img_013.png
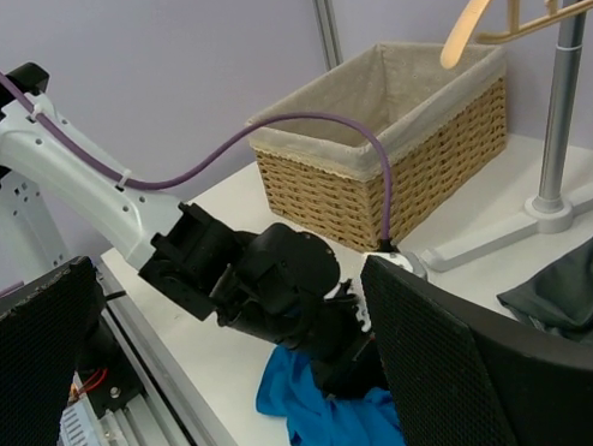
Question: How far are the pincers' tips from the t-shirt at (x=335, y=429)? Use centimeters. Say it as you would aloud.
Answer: thirty-four centimetres

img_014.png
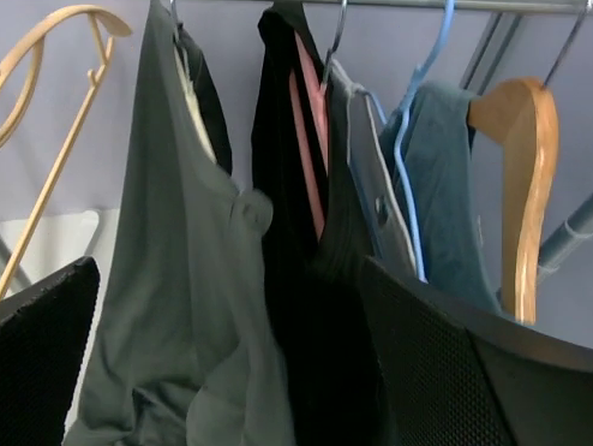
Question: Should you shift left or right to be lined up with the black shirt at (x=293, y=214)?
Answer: right

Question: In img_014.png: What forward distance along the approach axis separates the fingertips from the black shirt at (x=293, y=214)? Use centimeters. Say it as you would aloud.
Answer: fourteen centimetres

